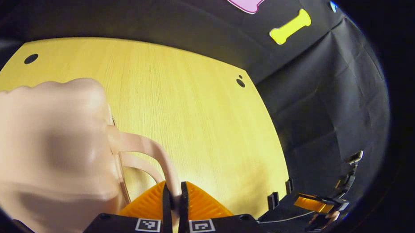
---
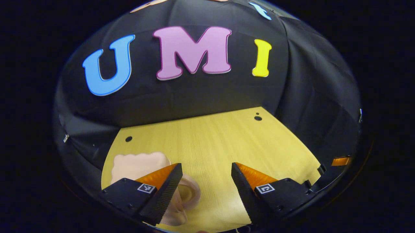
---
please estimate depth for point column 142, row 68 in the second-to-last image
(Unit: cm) 38.9 cm.
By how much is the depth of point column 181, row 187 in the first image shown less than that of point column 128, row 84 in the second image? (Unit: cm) 23.1 cm.
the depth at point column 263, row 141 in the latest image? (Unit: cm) 50.2 cm.
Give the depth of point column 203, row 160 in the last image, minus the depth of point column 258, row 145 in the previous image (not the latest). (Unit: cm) -13.7 cm.
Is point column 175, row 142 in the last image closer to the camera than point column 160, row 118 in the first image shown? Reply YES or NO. NO.
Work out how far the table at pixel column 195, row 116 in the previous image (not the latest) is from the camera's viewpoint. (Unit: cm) 42.5 cm.
